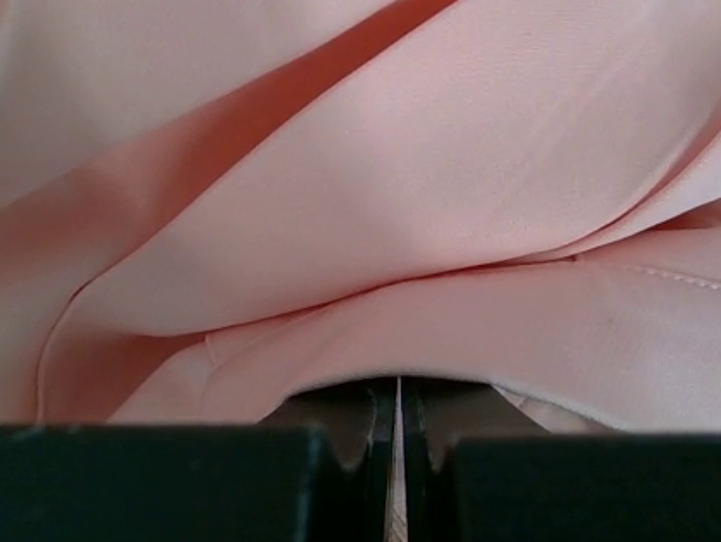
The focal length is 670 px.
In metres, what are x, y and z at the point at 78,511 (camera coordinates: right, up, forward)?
(-0.013, -0.011, 0.034)

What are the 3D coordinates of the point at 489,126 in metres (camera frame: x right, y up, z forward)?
(0.025, 0.029, 0.131)

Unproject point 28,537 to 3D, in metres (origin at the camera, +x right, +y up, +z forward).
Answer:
(-0.015, -0.012, 0.033)

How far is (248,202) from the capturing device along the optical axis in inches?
5.23

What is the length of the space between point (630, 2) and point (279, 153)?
2.99 inches

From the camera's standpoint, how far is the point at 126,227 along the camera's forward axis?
14.1cm

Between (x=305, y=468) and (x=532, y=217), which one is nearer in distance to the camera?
(x=305, y=468)

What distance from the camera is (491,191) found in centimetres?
13.6

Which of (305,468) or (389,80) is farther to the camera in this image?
(389,80)

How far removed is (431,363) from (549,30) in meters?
0.071

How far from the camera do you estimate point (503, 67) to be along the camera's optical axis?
0.128m

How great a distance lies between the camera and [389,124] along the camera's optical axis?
12.7 centimetres

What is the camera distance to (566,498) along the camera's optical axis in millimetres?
33

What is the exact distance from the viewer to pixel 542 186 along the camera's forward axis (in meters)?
0.137

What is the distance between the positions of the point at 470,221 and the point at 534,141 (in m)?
0.021

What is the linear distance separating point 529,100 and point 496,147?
1.1cm

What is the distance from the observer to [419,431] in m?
0.077

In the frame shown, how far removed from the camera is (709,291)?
0.485ft

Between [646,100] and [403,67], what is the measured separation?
0.053m

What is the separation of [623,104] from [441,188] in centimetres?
4.3

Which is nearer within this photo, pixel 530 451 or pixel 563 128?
pixel 530 451
